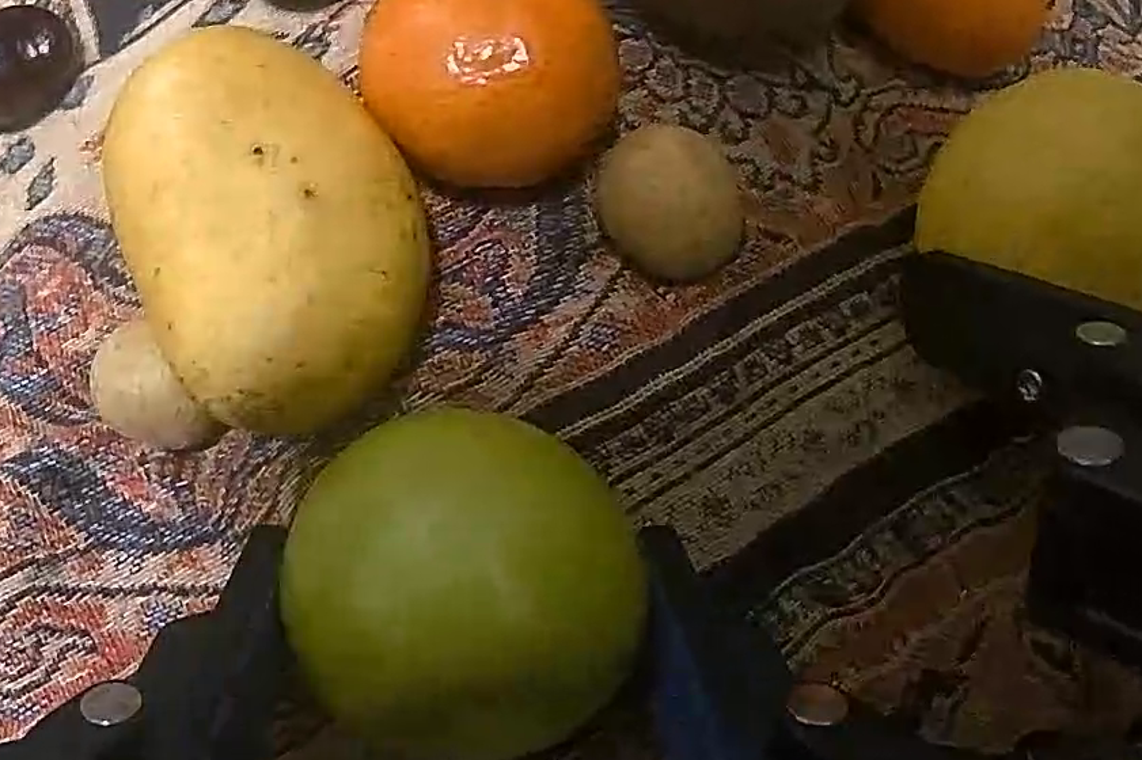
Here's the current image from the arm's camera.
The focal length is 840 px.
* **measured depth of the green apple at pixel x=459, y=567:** 9.1 cm
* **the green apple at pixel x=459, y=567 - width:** 4.5 cm
